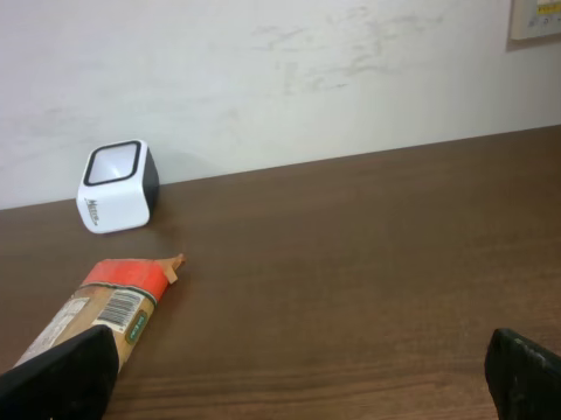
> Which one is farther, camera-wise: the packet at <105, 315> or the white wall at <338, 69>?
The farther one is the white wall.
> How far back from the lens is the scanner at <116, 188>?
I'd estimate 51.0 cm.
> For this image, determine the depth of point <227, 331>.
It's 33.1 cm away.
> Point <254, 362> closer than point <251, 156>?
Yes
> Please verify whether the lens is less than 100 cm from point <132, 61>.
Yes
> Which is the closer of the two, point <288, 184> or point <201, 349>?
It looks like point <201, 349> is nearer.
